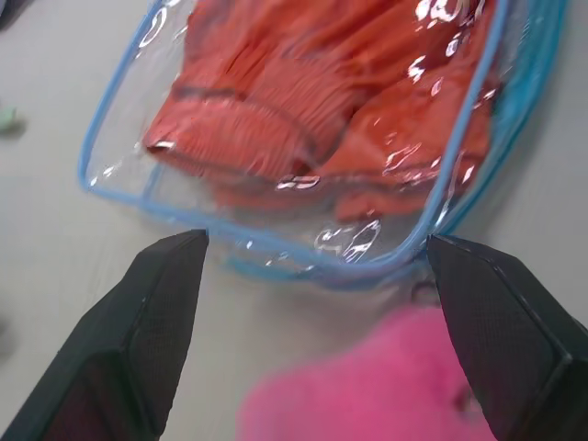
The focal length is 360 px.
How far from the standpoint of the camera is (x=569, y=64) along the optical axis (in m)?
0.14

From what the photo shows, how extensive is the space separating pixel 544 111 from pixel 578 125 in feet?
0.04

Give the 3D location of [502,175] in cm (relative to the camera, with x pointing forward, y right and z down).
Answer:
(13.9, 8.1, -1.8)

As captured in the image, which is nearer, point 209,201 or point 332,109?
point 332,109

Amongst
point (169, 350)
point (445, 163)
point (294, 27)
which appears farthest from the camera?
point (294, 27)

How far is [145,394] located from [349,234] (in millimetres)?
118

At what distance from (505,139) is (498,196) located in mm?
24

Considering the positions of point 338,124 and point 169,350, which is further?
point 338,124

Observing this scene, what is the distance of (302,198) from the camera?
0.580ft

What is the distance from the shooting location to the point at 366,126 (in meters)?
0.16

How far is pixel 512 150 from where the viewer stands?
0.14 metres

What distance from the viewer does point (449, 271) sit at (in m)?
0.09

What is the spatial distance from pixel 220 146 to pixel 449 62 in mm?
111

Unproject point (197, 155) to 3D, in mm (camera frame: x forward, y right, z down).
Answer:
(187, -50, -34)

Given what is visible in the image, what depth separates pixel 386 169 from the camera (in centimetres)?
14.8

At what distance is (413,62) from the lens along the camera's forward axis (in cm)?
15.9

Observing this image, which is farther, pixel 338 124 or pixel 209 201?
pixel 209 201

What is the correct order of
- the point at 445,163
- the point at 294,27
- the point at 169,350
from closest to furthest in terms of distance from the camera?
1. the point at 169,350
2. the point at 445,163
3. the point at 294,27

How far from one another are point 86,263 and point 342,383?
0.24m

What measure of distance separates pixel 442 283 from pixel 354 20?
0.466 feet

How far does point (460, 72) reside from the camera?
147 millimetres

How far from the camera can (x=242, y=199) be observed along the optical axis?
0.20m

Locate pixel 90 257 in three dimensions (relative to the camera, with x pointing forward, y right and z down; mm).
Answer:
(296, -167, 29)
